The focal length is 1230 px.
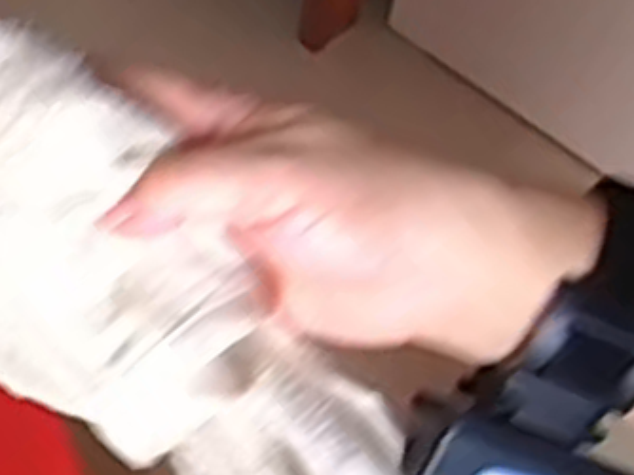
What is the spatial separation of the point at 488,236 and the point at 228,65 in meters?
1.613

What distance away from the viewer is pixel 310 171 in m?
0.341

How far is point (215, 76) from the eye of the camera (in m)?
1.930

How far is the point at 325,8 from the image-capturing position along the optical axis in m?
1.779

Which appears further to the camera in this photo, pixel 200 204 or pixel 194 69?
pixel 194 69

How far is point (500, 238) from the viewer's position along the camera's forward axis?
1.162ft

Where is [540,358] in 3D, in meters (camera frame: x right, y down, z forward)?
(0.064, 0.035, 0.363)

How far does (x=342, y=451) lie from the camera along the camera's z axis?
416 mm

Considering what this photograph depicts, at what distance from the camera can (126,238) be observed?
13.78 inches

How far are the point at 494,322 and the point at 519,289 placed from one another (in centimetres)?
1.6

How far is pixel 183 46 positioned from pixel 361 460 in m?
1.583

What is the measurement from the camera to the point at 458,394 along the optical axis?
1.320ft

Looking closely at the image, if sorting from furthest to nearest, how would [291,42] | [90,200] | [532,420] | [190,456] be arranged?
[291,42] → [190,456] → [532,420] → [90,200]

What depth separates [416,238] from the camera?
34.9cm

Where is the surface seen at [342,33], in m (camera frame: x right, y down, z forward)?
(0.037, -0.302, 1.840)

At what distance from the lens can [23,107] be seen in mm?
331

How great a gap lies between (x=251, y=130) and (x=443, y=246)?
0.210 feet

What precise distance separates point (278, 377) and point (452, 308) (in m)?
0.062

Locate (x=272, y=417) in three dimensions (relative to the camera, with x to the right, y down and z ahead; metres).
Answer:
(-0.014, 0.057, 0.393)

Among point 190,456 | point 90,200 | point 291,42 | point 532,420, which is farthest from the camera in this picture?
point 291,42

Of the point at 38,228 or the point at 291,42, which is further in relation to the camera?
the point at 291,42

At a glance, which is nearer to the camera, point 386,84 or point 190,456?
point 190,456

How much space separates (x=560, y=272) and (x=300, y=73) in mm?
1572
